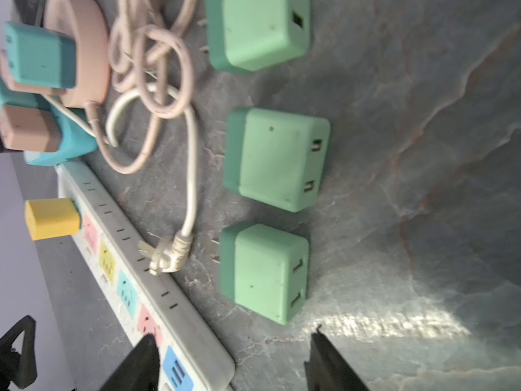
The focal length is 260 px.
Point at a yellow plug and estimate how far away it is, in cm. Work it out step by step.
Position in the image: (52, 216)
Edge pixels: (50, 199), (55, 237)
Size in pixels = √((55 - 50)² + (237 - 199)²) = 38 px
Physical size ≈ 3.9 cm
Depth = focal length · physical size / size in pixels = 260 · 3.9 / 38 = 26.7 cm
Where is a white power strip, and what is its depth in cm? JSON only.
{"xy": [151, 306], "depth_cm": 22.2}
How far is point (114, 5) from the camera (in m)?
0.234
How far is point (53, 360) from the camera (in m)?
0.681
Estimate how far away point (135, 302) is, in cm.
23.8
